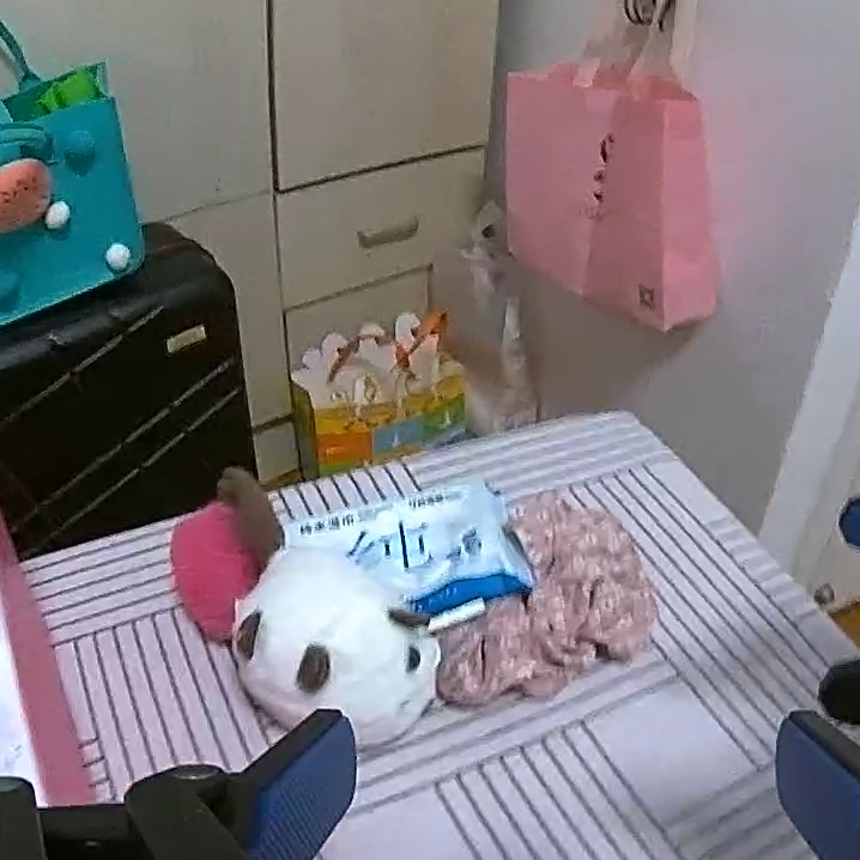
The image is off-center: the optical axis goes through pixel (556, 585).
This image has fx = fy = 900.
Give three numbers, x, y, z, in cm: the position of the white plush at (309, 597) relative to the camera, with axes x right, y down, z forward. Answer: [-9.2, 2.9, 32.6]
